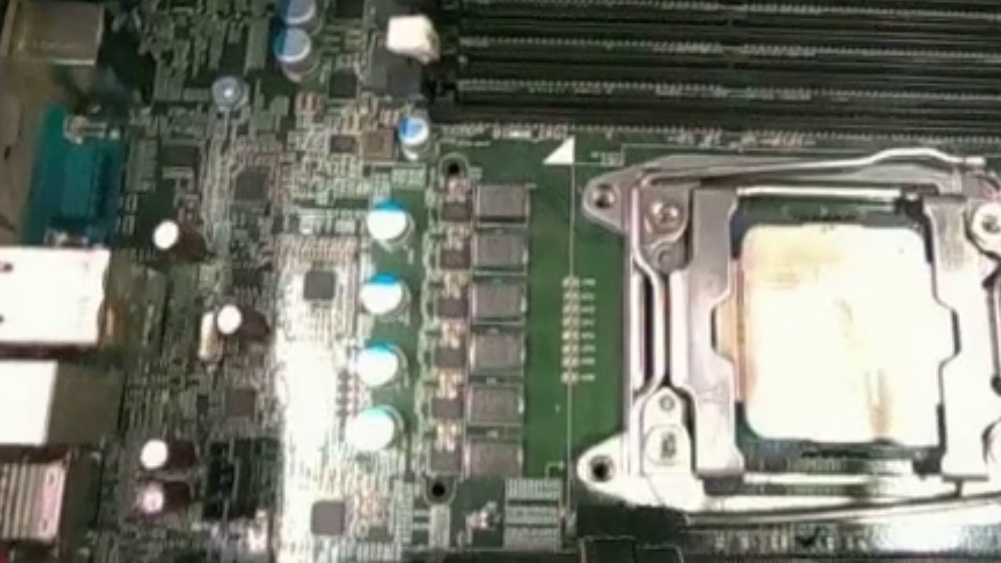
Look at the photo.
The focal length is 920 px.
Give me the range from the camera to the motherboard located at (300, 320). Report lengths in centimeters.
Roughly 19.1 centimeters.
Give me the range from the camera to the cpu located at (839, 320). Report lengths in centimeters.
Roughly 18.8 centimeters.
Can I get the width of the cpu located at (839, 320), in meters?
Roughly 0.049 meters.
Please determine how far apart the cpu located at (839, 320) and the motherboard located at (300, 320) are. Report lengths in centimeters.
Roughly 11.2 centimeters.
